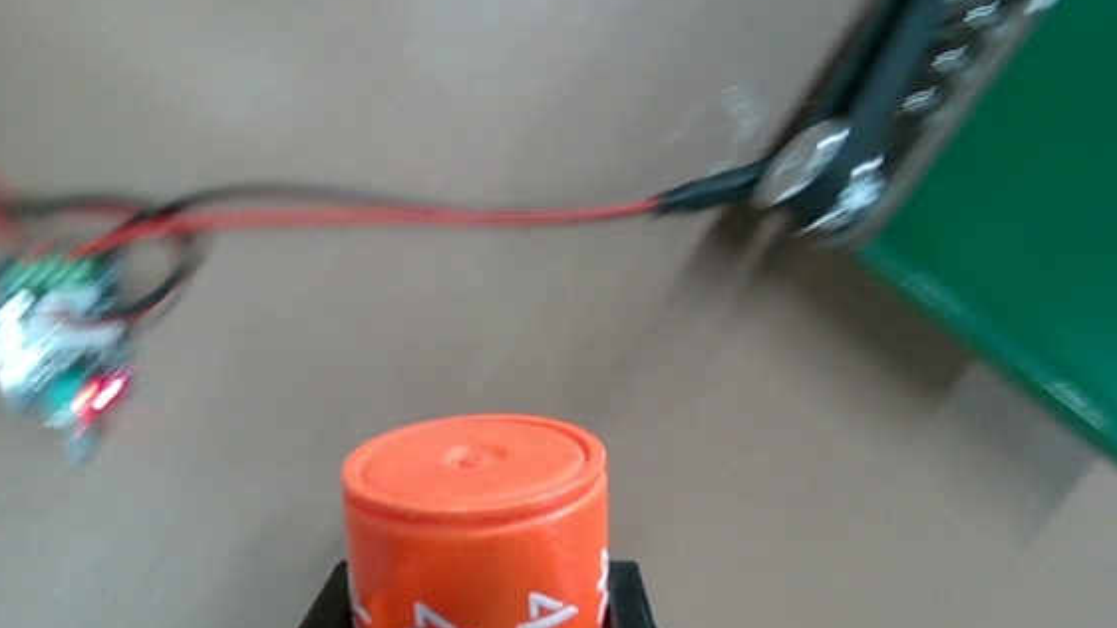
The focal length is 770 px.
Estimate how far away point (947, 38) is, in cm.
22.0
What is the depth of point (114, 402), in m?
0.257
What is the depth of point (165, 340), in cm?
25.7
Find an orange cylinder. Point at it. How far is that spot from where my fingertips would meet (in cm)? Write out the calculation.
Where the fingertips would meet: pixel (488, 601), depth ≈ 16.4 cm
Orange cylinder: pixel (476, 515), depth ≈ 11.4 cm
Ahead = object depth − fingertip depth = 11.4 − 16.4 = -5.0 cm
Right of the fingertips ≈ 0.1 cm
Down from the fingertips ≈ -3.2 cm
Straight-line distance = √(ahead² + right² + down²) = √((-5.0)² + 0.1² + (-3.2)²) = 5.9 cm
